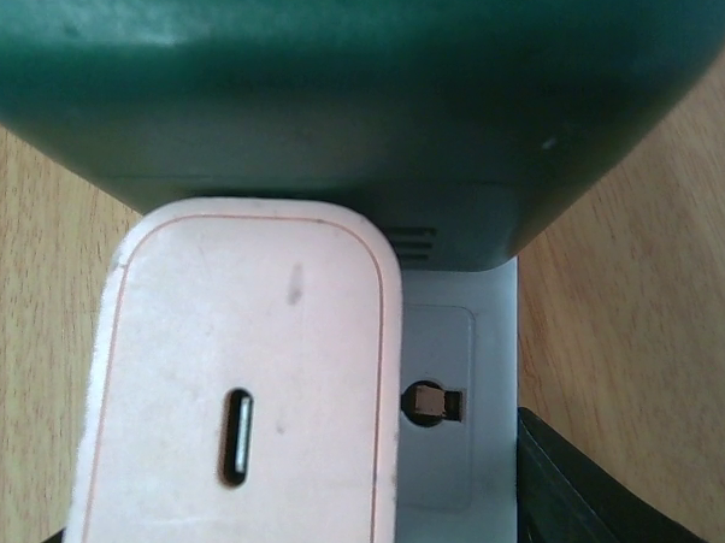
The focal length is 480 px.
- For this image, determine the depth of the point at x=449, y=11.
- 3.0 centimetres
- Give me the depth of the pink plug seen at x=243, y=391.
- 4.2 centimetres
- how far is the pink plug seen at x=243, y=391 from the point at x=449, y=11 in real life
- 3.4 centimetres
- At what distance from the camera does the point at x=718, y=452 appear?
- 10.3 centimetres
